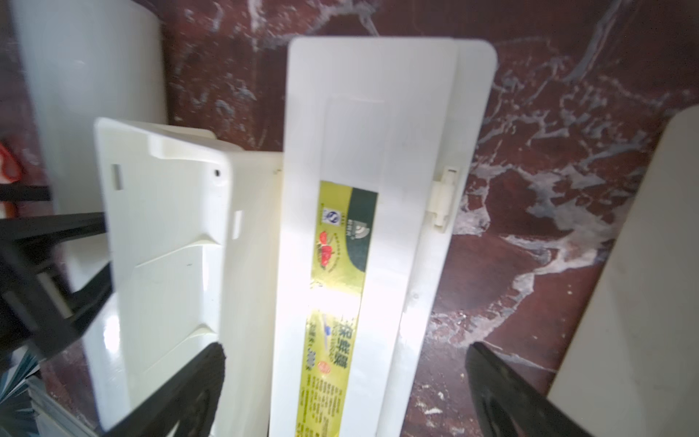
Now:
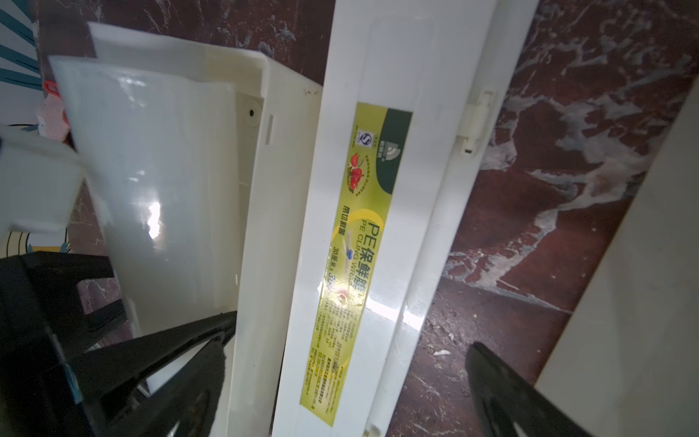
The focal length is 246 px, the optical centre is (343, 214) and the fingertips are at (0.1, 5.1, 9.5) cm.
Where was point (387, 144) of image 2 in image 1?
[355, 222]
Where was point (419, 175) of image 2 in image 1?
[391, 251]
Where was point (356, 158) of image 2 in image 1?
[324, 236]
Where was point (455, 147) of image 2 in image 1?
[424, 223]
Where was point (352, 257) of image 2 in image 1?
[331, 333]
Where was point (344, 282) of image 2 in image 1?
[325, 358]
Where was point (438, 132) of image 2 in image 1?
[405, 213]
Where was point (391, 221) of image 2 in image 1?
[367, 298]
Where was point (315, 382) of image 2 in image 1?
out of view
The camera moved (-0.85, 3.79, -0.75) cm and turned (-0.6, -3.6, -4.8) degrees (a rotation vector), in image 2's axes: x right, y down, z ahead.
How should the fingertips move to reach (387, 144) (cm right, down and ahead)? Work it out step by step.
Match in image 1: (355, 222)
Lens distortion: small
Without the rotation = (355, 222) rotated by (0.6, 3.6, 4.8) degrees = (370, 221)
Parallax in y = 221 − 144 = 77 px
Pixels from centre = 221 − 214 = 7 px
Depth = (focal length × move down − pixels from centre × move ahead) / parallax = (246 × 3.79 − 7 × (-0.75)) / 77 = (932.34 − (-5.25)) / 77 = 937.59 / 77 = 12.2 cm
Right of the camera ≈ 2.2 cm
Down from the camera ≈ -3.3 cm
Offset = (right, down, depth) − fingertips = (2.2, -3.3, 12.2) − (0.1, 5.1, 9.5) = (2.1, -8.4, 2.7) cm
If I closed now, would that point be between the fingertips? no
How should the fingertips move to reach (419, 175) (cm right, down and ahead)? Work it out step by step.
Match in image 1: (391, 251)
Lens distortion: small
Without the rotation = (391, 251) rotated by (0.6, 3.6, 4.8) degrees = (404, 253)
Parallax in y = 253 − 175 = 78 px
Pixels from centre = 253 − 214 = 39 px
Depth = (focal length × move down − pixels from centre × move ahead) / parallax = (246 × 3.79 − 39 × (-0.75)) / 78 = (932.34 − (-29.25)) / 78 = 961.59 / 78 = 12.3 cm
Right of the camera ≈ 3.8 cm
Down from the camera ≈ -1.8 cm
Offset = (right, down, depth) − fingertips = (3.8, -1.8, 12.3) − (0.1, 5.1, 9.5) = (3.7, -6.9, 2.8) cm
If I closed now, would that point be between the fingertips? no
